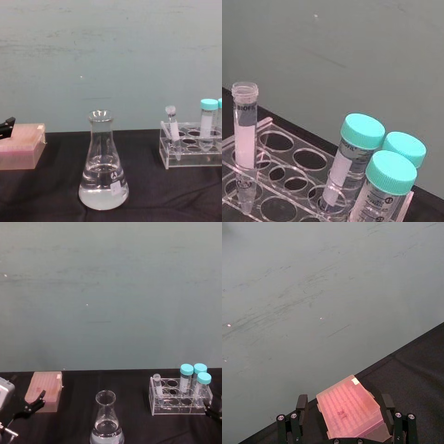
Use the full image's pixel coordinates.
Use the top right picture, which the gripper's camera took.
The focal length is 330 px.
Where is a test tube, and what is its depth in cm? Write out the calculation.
Location: (246, 135)
Edge pixels: (234, 148), (255, 148)
Size in pixels = 255 − 234 = 21 px
Real size ≈ 1.6 cm
Depth = focal length × real size / size in pixels = 330 × 1.6 / 21 = 25.1 cm
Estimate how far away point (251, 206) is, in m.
0.274
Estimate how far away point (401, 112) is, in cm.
78.5
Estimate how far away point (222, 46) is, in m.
0.852
